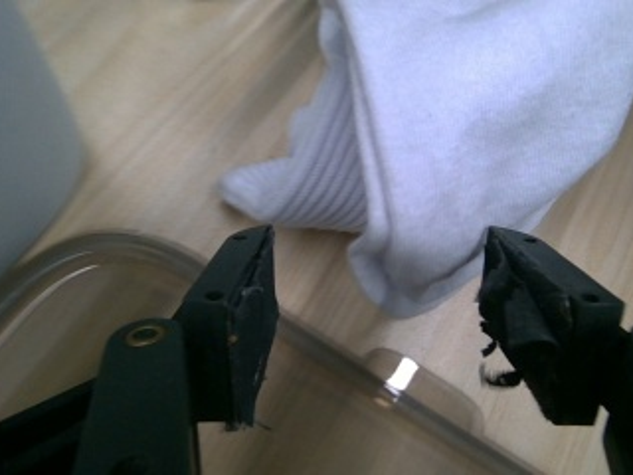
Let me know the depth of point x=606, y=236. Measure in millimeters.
around 164 mm
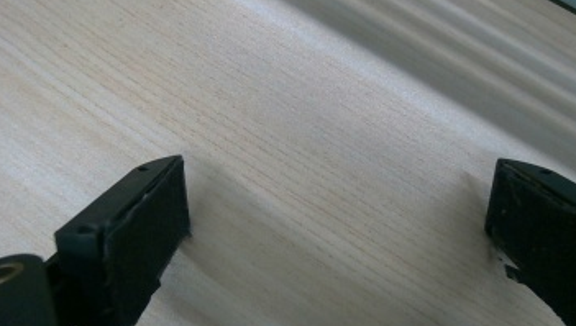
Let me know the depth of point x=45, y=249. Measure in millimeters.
around 104 mm
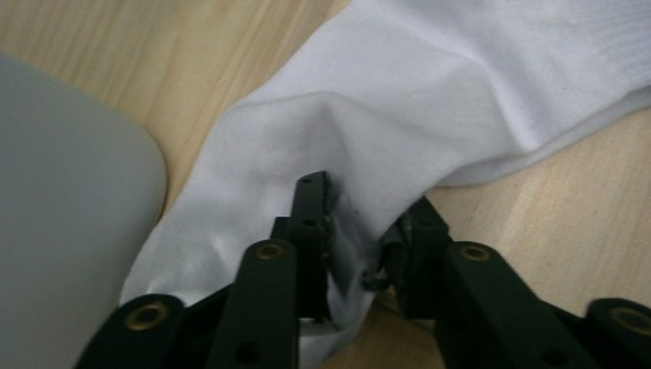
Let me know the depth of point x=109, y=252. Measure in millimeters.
around 111 mm
